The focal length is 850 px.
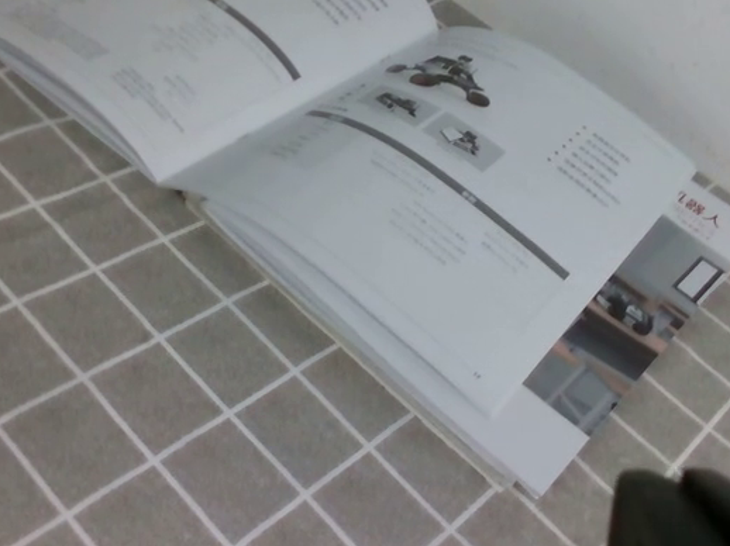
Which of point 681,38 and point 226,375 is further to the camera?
point 681,38

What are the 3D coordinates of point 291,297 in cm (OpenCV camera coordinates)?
(-3.5, 1.2, 40.5)

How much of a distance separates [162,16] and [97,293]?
7.71 inches

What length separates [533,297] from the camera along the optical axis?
431mm

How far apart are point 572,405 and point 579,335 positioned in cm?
4.5

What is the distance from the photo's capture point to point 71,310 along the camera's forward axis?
366mm

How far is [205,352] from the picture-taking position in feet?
1.221

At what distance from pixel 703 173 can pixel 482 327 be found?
10.44 inches

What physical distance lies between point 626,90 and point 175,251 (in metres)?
0.354

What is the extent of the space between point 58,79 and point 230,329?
6.63 inches

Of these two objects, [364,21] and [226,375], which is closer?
[226,375]

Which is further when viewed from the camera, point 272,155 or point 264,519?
point 272,155

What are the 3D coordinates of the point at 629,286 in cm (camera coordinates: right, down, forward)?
(14.2, 0.7, 46.7)

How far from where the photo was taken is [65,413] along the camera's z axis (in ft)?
1.097

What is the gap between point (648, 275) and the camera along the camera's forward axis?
0.479 m

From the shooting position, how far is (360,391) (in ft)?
1.259

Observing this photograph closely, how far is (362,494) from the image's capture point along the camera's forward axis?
35.0cm

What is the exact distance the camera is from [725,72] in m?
0.555

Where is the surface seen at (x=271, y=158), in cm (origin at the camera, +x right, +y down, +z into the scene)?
(-4.9, -6.0, 44.5)

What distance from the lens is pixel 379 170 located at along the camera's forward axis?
45.3cm

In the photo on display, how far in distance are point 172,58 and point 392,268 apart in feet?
0.585
